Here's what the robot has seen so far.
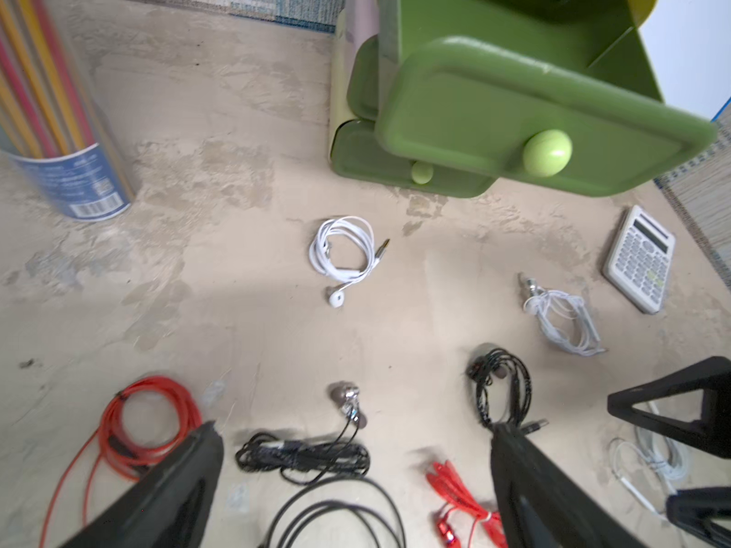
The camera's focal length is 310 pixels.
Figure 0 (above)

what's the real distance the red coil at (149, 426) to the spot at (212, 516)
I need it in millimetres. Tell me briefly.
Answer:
Just about 71 mm.
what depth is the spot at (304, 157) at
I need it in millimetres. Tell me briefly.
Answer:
About 350 mm from the camera.
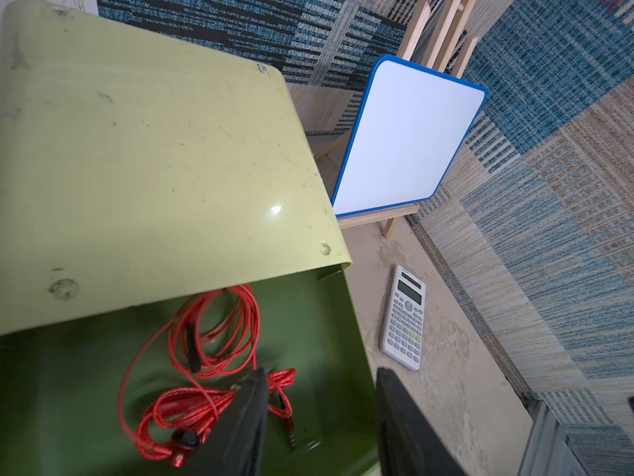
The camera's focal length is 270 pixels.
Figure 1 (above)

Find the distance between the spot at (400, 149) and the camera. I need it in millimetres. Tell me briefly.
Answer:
I'd estimate 398 mm.
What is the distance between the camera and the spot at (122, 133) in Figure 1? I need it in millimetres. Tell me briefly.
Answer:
The spot at (122, 133) in Figure 1 sits about 144 mm away.
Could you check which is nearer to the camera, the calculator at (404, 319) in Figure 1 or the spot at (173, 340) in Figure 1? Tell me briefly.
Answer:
The spot at (173, 340) in Figure 1 is nearer.
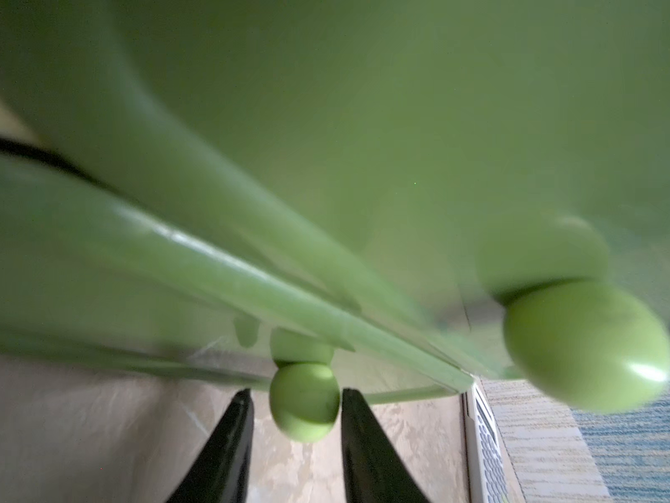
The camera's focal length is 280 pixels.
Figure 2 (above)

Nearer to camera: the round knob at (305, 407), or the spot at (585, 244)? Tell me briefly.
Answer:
The spot at (585, 244) is closer to the camera.
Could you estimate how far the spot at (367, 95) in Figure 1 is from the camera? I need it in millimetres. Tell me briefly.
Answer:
The camera is 299 mm from the spot at (367, 95) in Figure 1.
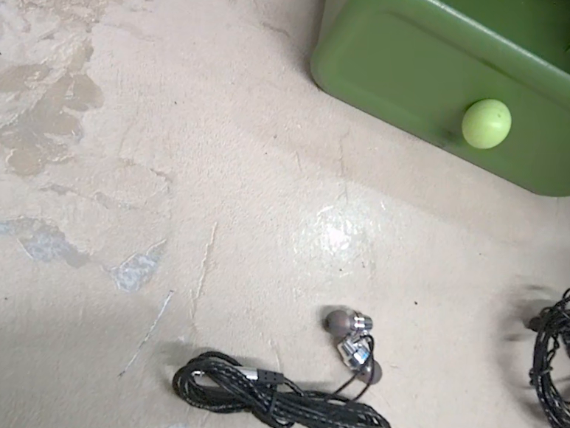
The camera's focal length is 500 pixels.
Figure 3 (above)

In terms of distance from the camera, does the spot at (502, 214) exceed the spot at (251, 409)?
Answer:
yes
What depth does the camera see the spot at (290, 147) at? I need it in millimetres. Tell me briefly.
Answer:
Approximately 266 mm.
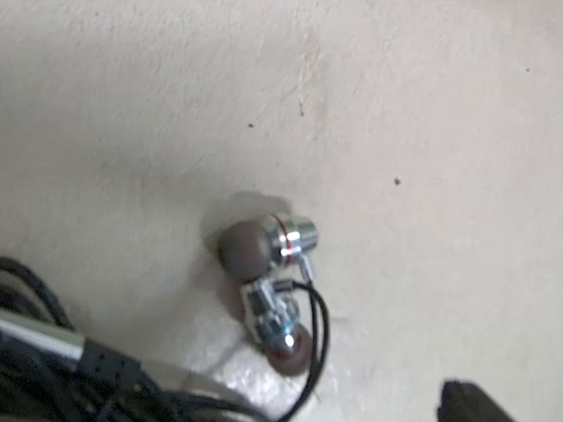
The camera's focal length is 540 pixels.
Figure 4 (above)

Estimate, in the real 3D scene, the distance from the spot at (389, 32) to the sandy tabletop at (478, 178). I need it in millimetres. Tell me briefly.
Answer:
I get 49 mm.
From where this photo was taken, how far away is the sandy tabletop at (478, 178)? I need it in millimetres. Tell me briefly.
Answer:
About 162 mm from the camera.
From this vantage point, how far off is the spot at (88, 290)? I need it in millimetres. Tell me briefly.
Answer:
Close to 110 mm.
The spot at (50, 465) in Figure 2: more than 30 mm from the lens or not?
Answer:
yes
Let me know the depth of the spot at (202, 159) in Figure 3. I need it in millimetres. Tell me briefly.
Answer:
239 mm, roughly.
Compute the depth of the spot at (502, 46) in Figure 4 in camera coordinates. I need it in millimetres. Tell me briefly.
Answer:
Close to 163 mm.
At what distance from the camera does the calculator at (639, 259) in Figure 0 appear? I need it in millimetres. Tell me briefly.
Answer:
That's 431 mm.
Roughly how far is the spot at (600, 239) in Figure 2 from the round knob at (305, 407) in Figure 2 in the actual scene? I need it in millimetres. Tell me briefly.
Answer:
Somewhere around 77 mm.
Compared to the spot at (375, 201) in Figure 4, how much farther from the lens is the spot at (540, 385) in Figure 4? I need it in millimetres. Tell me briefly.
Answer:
Looks like 37 mm.
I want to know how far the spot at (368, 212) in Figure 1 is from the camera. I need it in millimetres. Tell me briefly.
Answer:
That's 446 mm.
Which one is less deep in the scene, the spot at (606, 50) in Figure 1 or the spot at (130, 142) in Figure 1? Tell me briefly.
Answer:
the spot at (130, 142) in Figure 1
